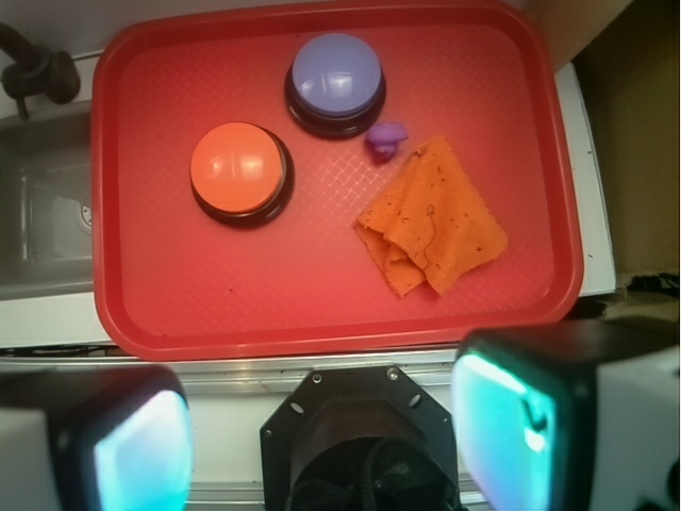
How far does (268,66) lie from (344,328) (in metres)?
0.243

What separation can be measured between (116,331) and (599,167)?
466mm

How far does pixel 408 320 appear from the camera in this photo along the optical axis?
0.967ft

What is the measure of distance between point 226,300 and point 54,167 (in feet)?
0.675

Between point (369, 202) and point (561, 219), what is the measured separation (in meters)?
0.170

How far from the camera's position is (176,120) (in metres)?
0.306

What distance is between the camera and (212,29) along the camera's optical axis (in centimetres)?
30.5

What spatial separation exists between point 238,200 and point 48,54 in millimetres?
232

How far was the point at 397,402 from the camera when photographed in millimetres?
271

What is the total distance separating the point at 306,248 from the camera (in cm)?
29.9

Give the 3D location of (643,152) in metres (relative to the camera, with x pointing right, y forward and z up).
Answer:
(0.285, 0.284, 0.096)

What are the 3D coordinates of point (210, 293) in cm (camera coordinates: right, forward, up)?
(-9.5, 29.5, -2.8)

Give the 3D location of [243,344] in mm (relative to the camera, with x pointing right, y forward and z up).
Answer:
(-65, 283, -68)

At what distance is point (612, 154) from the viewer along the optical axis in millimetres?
314

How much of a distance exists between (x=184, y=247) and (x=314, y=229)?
0.112m

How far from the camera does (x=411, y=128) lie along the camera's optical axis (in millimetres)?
310

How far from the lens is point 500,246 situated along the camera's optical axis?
28.1cm

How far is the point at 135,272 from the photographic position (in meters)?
0.295
